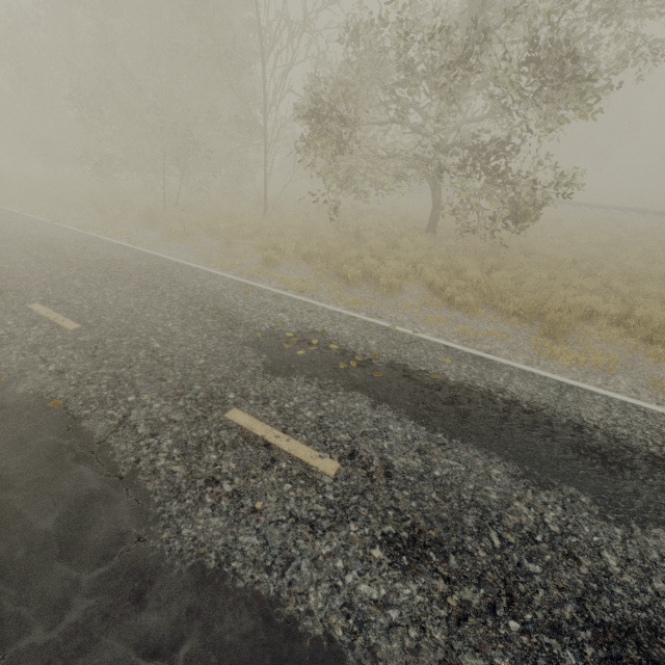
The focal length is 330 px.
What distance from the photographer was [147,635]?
2199 millimetres

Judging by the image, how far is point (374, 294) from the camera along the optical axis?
27.4 feet

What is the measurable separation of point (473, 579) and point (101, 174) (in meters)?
21.9

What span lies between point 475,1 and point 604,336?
11500 mm

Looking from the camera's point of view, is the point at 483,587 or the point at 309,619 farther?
the point at 483,587

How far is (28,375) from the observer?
14.4 ft

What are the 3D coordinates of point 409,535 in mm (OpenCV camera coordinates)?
(664, 1743, 2854)

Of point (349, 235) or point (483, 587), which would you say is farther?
point (349, 235)

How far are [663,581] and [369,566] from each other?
2371 mm

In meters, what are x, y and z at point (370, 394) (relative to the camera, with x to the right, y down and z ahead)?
(0.51, 0.84, 4.51)

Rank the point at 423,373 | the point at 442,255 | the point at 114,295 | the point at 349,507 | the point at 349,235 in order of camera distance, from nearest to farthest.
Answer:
1. the point at 349,507
2. the point at 423,373
3. the point at 114,295
4. the point at 442,255
5. the point at 349,235

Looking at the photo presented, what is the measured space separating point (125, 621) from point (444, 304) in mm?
7603

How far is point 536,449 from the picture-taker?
12.6 ft

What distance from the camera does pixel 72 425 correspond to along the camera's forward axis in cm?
369

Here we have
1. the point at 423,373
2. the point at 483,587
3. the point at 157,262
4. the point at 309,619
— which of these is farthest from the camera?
the point at 157,262

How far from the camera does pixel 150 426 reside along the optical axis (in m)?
3.74

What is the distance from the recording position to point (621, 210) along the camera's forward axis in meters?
24.2

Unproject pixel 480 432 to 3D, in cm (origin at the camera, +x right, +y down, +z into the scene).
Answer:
(179, 121, 401)

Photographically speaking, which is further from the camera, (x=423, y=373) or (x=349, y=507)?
(x=423, y=373)

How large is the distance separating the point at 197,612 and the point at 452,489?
7.75 ft

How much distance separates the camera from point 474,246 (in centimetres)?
1261

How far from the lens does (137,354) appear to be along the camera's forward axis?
16.2 ft
